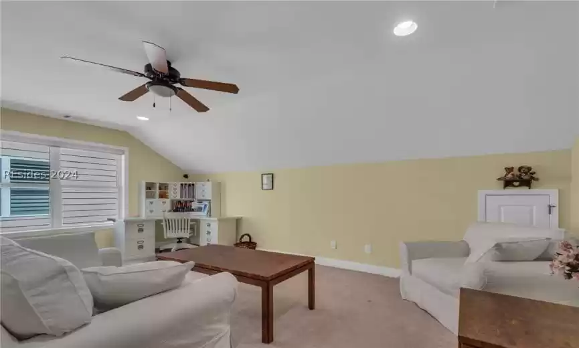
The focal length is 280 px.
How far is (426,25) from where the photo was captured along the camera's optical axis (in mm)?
2012

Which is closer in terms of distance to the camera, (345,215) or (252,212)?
(345,215)

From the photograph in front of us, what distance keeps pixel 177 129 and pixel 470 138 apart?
4.34 meters

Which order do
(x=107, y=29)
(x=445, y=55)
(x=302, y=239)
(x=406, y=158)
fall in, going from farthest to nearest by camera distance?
(x=302, y=239), (x=406, y=158), (x=445, y=55), (x=107, y=29)

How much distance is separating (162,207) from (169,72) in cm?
391

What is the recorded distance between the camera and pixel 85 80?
2980 mm

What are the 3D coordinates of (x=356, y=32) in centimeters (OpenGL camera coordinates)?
(50, 105, -208)

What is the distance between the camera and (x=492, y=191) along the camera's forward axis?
3.27m

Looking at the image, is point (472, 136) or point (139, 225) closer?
point (472, 136)

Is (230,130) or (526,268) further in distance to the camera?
(230,130)

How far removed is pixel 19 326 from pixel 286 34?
217 cm

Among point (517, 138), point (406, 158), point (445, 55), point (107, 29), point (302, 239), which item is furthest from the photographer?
point (302, 239)

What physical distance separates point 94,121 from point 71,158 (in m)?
0.74

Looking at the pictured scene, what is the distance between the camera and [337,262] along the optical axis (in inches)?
171

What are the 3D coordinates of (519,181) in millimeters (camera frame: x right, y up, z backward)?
(2536, -78, -3096)

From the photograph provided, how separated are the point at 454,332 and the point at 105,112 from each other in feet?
16.2

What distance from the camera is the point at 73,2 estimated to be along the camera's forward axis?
5.74 ft

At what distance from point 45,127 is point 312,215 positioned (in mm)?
4327

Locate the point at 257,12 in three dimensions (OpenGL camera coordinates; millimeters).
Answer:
(-212, 1067, -1850)

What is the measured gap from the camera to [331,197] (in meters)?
4.45

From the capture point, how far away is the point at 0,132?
3.85 metres

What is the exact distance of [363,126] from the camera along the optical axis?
3.56 metres

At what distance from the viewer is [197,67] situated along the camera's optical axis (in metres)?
2.65
